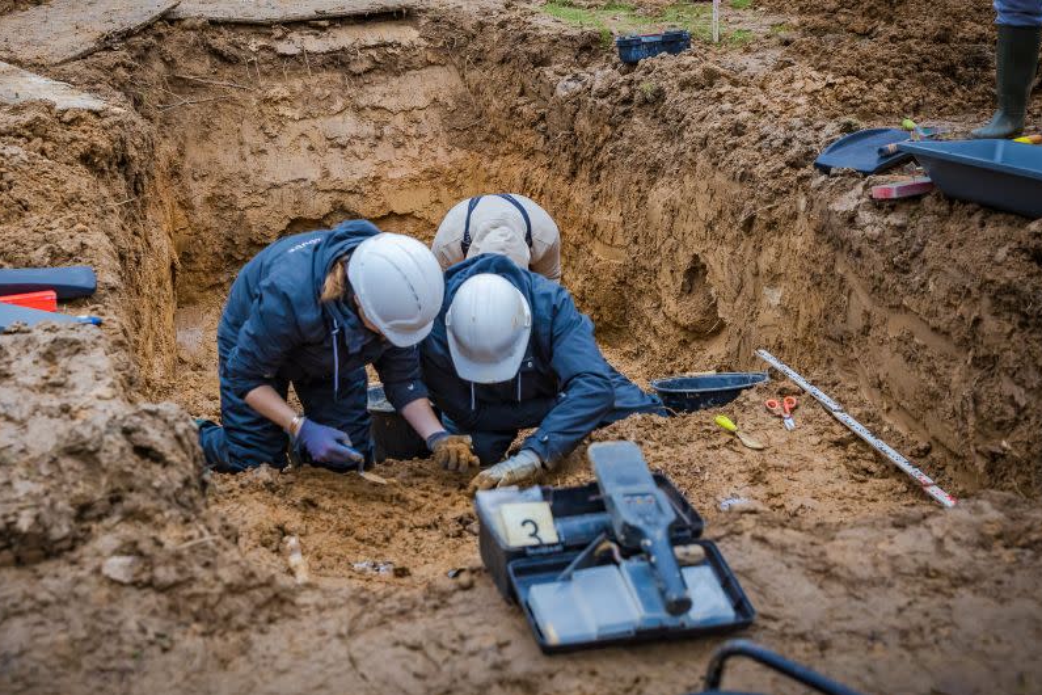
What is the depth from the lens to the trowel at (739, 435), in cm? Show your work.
Edge pixels: (715, 416), (760, 450)
Physical span across the view ≈ 27.4 cm
Apparent span = √((760 − 715)² + (450 − 416)²) = 56 px
Focal length ≈ 980 px
Distance = focal length × physical span / apparent span = 980 × 27.4 / 56 = 479.5 cm
